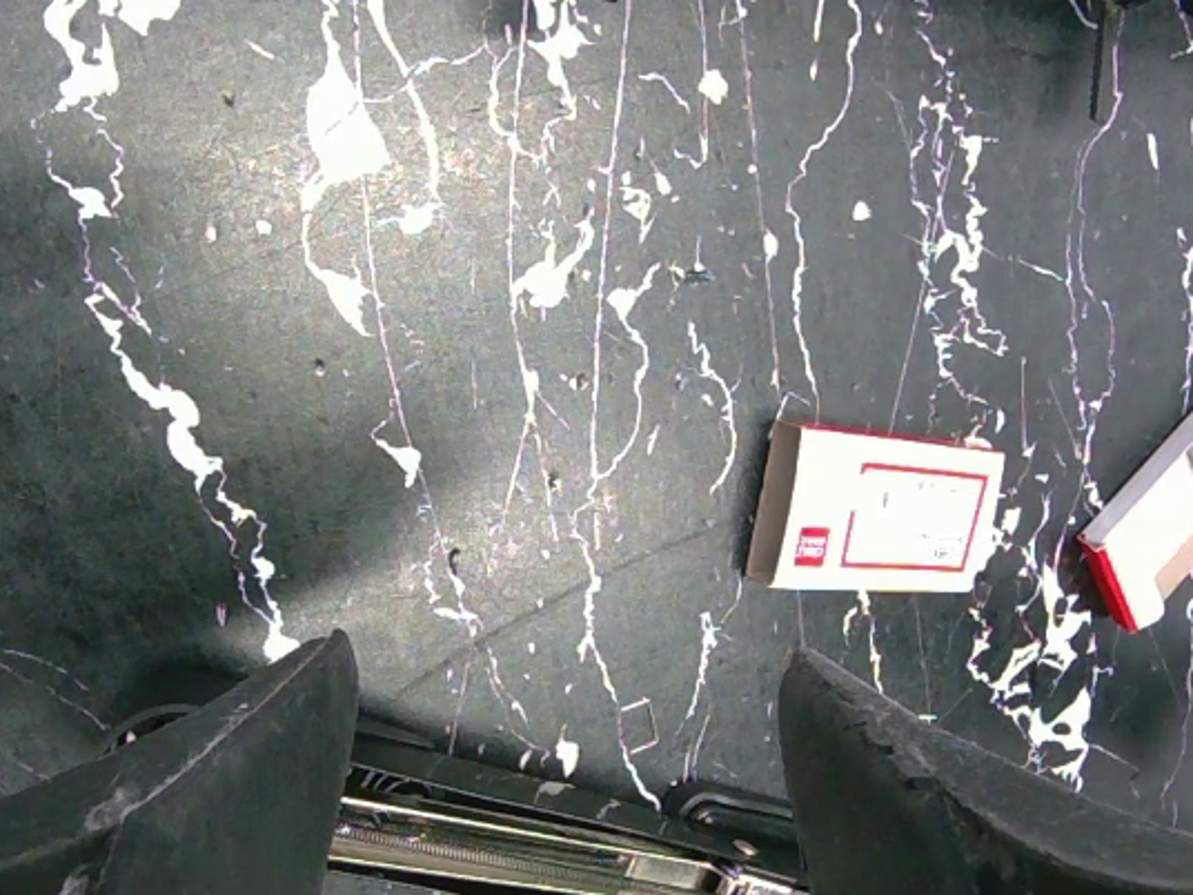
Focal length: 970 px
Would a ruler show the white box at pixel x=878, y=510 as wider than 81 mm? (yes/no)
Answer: No.
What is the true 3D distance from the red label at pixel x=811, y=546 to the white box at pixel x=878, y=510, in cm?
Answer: 2.1 cm.
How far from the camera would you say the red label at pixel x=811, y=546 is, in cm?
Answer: 23.2 cm.
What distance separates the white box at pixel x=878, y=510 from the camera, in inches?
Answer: 9.4 in.
